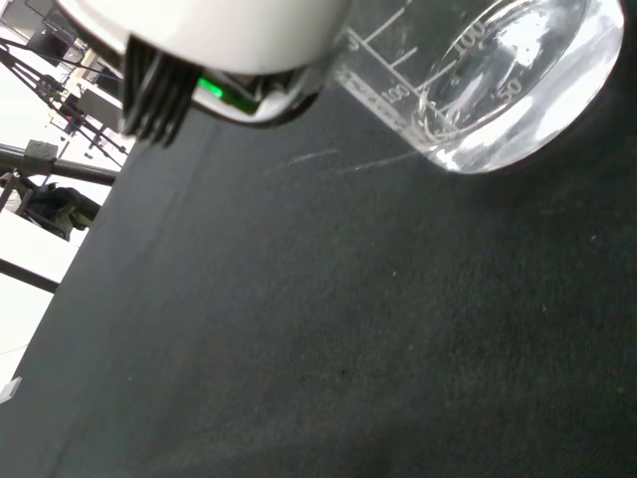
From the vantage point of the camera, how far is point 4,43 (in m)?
4.843

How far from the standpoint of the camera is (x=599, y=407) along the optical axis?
11.0 cm

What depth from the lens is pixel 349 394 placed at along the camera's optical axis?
0.166 meters

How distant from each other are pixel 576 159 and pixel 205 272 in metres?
0.199

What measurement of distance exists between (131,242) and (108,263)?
0.036m

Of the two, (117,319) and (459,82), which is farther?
(117,319)

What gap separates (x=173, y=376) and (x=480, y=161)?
16.9cm

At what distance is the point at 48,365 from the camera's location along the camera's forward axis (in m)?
0.456

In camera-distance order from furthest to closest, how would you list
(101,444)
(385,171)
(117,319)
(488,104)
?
(117,319), (101,444), (385,171), (488,104)

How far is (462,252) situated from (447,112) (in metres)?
0.037

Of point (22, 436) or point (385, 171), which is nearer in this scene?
point (385, 171)

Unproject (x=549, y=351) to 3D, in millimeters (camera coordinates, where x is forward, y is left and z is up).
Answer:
(125, -47, -23)

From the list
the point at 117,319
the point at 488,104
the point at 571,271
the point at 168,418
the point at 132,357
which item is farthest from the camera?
the point at 117,319

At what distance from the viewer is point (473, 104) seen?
0.497 ft

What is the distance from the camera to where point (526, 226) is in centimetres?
14.8

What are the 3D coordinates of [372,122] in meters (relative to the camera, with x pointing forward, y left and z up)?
(0.244, -0.021, 0.047)

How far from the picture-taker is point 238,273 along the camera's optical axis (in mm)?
270

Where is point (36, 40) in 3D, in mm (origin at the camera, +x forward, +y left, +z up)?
(5109, 2368, 1665)

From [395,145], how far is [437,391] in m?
0.104

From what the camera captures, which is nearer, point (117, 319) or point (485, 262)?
point (485, 262)

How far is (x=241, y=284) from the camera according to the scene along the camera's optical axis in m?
0.262

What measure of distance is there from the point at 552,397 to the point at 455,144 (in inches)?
2.79

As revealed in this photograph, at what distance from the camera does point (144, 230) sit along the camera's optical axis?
17.48 inches
